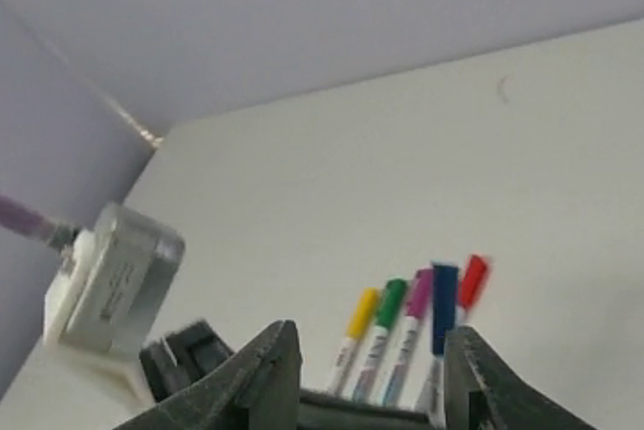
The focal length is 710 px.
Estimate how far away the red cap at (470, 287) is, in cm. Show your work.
Actual span: about 3.7 cm
Edge pixels: (463, 305), (483, 257)
Span in pixels = sqrt((483 - 463)^2 + (305 - 257)^2) = 52 px
Distance from the camera = focal length * actual span / span in pixels = 710 * 3.7 / 52 = 50.5 cm
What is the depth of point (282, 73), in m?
0.765
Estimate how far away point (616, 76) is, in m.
0.553
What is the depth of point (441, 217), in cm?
55.5
